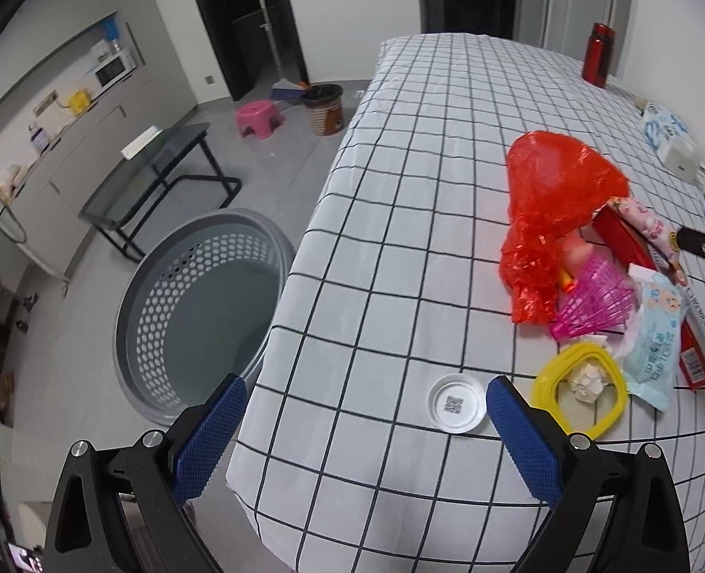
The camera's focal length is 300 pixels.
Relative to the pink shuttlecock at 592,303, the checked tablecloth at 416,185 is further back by 0.122 metres.
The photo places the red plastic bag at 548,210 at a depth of 0.175 metres.
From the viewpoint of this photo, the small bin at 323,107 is 1.508 metres away.
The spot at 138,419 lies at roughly 0.929 metres from the camera.
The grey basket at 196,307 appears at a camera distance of 0.436 metres.
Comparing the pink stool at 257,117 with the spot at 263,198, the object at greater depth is the pink stool at 257,117.
